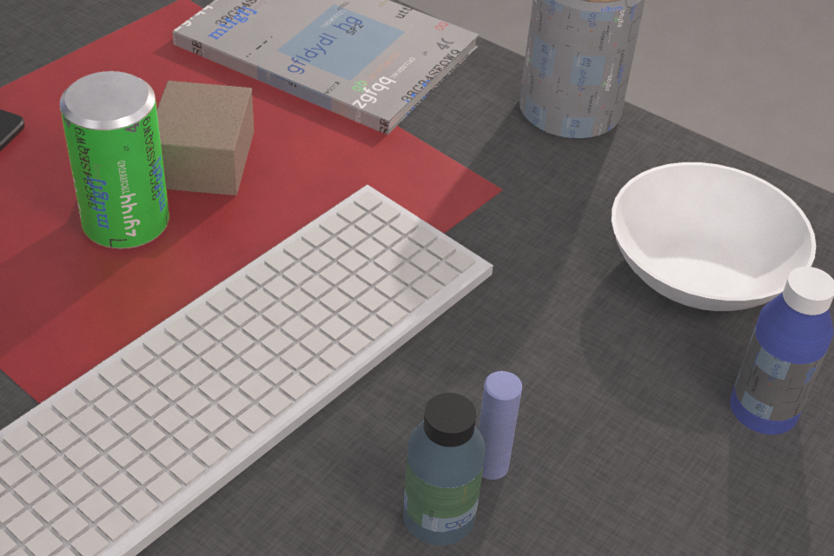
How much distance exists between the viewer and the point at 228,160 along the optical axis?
0.982 metres

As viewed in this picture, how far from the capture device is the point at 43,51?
1.133 m

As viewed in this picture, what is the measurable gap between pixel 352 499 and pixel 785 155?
1.789m

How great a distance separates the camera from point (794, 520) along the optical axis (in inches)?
32.04

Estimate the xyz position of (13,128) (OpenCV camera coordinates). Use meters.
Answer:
(-0.332, -0.123, 1.040)

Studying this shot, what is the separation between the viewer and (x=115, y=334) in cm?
89.6

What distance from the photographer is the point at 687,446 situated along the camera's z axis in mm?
852

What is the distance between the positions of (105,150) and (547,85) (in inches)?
14.61

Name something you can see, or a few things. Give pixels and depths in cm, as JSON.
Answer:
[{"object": "cylinder", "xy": [499, 421], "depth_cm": 78.1}, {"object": "book", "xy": [334, 51], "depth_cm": 113.0}]

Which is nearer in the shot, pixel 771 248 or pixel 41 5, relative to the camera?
pixel 771 248

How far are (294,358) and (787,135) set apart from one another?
5.876 feet

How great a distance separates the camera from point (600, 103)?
1052 millimetres

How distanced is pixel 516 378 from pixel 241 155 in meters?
0.347

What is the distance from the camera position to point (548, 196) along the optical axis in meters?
1.027

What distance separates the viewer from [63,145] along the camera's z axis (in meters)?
1.041

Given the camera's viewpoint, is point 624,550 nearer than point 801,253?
Yes

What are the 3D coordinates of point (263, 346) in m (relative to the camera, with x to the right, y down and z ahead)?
(-0.106, 0.047, 0.876)

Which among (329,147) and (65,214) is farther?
(329,147)
